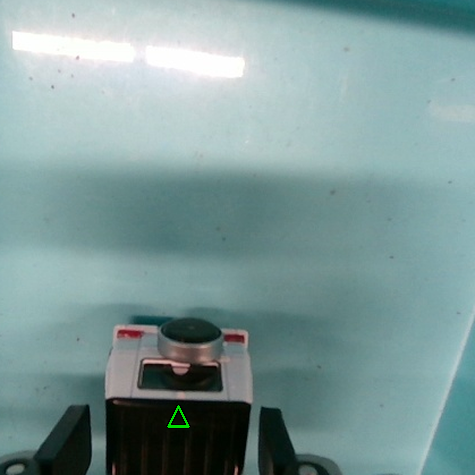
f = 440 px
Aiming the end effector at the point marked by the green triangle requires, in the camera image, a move up.
